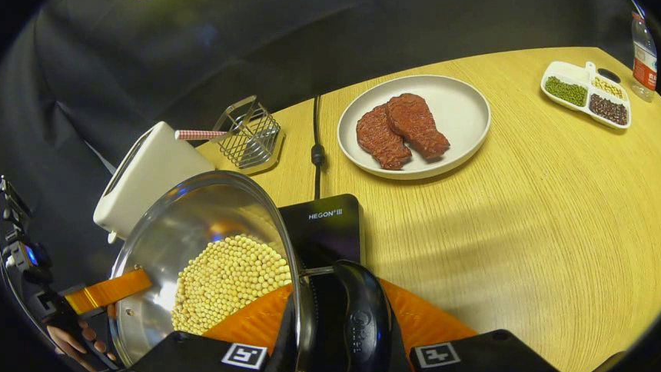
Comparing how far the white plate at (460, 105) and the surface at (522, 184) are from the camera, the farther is the white plate at (460, 105).
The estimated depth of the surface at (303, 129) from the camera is 0.425 meters.
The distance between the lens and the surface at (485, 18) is 0.303 meters.
